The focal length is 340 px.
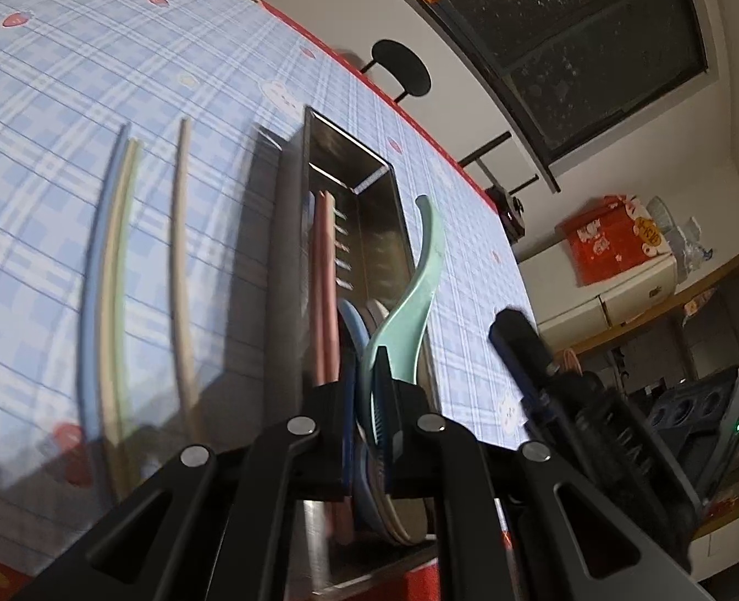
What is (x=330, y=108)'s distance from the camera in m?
0.335

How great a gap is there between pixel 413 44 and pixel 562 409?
1.313 meters

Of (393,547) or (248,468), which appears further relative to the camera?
(393,547)

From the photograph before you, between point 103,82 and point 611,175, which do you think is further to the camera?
point 611,175

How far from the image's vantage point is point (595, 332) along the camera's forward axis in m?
1.741

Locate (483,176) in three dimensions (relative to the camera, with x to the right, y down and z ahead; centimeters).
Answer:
(57.8, -61.2, 155.6)

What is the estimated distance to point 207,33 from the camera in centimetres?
22.2

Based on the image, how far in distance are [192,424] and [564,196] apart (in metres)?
2.056

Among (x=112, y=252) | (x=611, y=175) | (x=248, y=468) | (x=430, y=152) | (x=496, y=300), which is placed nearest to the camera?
(x=248, y=468)

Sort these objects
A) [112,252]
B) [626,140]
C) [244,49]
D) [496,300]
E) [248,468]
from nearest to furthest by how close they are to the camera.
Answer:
[248,468], [112,252], [244,49], [496,300], [626,140]

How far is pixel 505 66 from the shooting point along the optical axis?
3.776 feet

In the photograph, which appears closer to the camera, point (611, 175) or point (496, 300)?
point (496, 300)

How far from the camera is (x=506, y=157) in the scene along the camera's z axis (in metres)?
1.452

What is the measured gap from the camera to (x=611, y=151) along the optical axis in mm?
1367

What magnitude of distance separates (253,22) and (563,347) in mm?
2164

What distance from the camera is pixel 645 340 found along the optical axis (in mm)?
2802

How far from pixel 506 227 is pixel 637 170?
1114mm

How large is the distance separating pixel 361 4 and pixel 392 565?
4.409ft

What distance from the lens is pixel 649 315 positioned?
1.585m

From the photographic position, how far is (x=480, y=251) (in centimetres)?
50.3

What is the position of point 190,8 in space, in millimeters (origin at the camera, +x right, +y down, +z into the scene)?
(-186, -300, 214)

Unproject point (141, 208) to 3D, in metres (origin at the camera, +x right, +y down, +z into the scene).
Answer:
(-0.113, -0.044, 0.136)

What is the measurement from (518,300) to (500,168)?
3.984 feet
